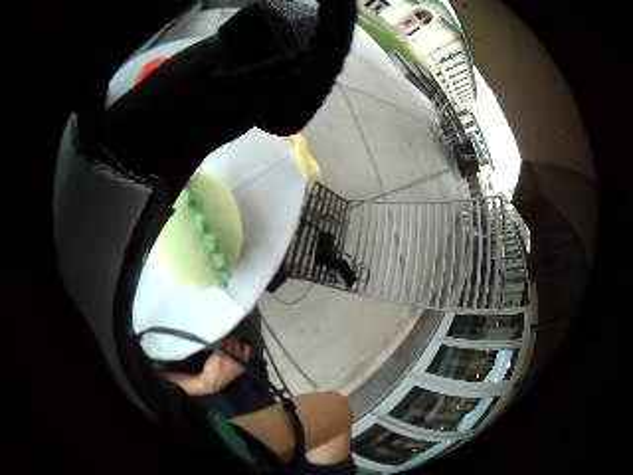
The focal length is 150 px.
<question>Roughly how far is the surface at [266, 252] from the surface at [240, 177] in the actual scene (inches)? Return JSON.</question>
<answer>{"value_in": 5.1}</answer>
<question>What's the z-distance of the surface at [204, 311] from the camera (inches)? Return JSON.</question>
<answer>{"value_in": 7.1}</answer>
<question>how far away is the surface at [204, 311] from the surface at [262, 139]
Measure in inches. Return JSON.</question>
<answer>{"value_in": 12.2}</answer>
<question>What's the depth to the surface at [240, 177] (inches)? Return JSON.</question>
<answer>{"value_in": 8.5}</answer>
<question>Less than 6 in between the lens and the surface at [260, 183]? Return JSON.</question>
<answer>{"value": false}</answer>
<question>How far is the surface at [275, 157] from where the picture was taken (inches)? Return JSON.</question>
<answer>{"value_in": 9.5}</answer>
